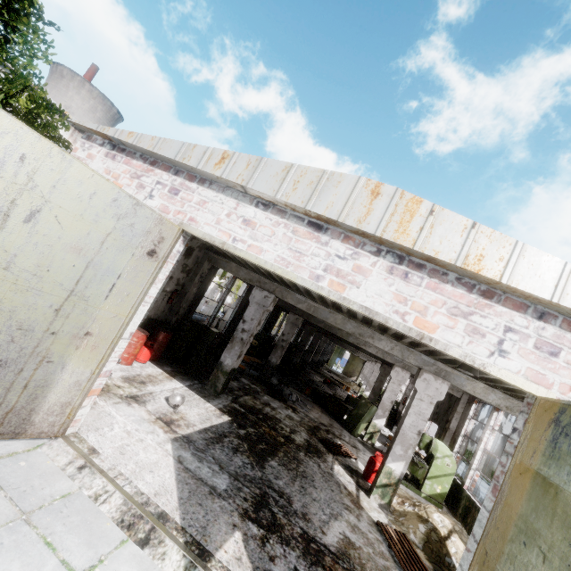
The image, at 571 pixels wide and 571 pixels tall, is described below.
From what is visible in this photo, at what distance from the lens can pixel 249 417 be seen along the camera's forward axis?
9.34 meters

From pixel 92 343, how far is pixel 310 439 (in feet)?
27.5

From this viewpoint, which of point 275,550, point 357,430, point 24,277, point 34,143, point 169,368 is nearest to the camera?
point 34,143

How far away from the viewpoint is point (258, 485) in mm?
5977

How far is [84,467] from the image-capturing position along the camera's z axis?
14.0ft

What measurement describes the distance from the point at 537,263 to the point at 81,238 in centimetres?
585

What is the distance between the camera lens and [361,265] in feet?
13.6

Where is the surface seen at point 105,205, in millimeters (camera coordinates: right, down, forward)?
(-2526, -1122, 4012)

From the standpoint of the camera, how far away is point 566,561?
2.02 m

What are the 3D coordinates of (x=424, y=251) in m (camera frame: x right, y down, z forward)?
(1.82, -0.45, 3.74)

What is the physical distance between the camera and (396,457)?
811cm

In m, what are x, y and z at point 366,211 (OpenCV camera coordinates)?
(1.15, -1.04, 4.05)

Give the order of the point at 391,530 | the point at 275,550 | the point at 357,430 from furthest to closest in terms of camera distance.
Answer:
the point at 357,430, the point at 391,530, the point at 275,550

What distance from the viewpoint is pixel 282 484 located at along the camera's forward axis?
6473 mm

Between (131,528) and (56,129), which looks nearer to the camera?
(131,528)

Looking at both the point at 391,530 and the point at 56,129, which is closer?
the point at 391,530

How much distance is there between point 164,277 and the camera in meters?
5.14

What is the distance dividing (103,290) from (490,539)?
18.6 ft

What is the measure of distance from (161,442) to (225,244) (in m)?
4.24

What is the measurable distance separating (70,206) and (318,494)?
25.2 ft

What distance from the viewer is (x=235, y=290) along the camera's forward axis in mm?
25312

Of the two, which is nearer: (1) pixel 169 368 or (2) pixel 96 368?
(2) pixel 96 368

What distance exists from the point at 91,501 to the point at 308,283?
13.9 ft
